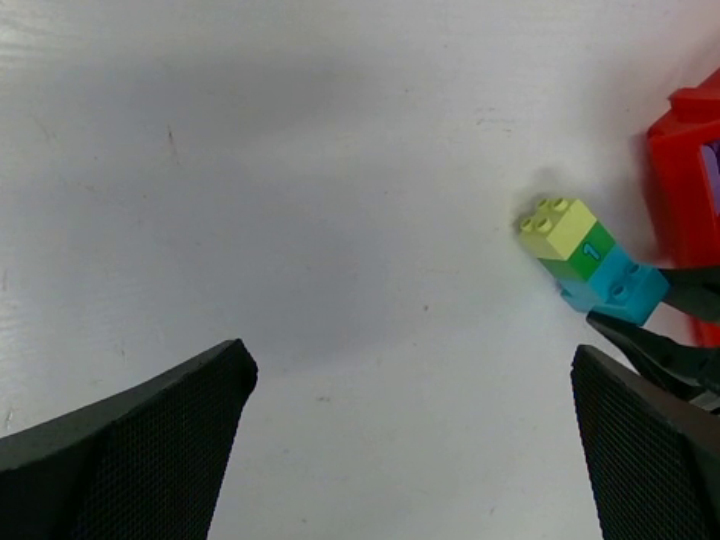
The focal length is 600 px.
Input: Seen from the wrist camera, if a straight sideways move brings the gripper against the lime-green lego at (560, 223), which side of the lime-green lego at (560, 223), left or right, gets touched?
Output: left
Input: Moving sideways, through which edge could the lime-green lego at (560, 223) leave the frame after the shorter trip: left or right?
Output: right
